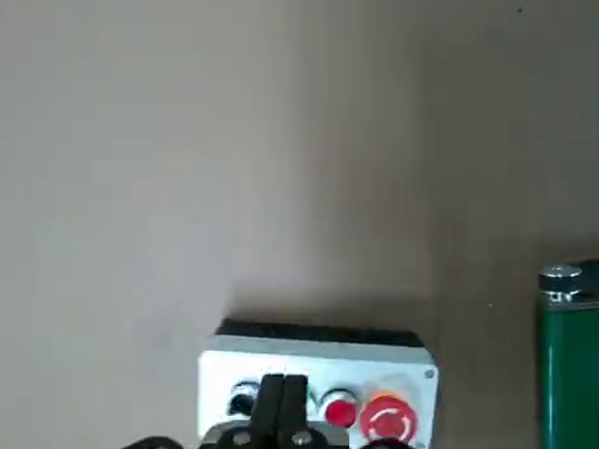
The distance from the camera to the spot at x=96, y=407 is 41.8 centimetres.
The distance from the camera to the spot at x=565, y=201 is 37.7 centimetres.
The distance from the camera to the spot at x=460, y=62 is 36.7 centimetres.
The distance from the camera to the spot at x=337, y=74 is 37.2 centimetres.
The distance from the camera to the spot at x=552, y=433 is 33.9 centimetres.
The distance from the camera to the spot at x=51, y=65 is 38.1 centimetres.
